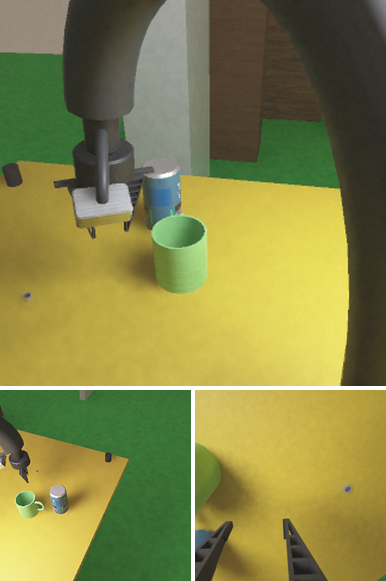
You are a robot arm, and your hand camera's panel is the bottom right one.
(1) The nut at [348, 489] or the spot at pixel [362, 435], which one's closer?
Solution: spot at pixel [362, 435]
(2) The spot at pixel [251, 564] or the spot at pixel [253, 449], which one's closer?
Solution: spot at pixel [253, 449]
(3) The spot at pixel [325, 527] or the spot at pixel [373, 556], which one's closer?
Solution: spot at pixel [325, 527]
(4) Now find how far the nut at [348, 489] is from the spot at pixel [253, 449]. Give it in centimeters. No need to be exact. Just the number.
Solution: 16
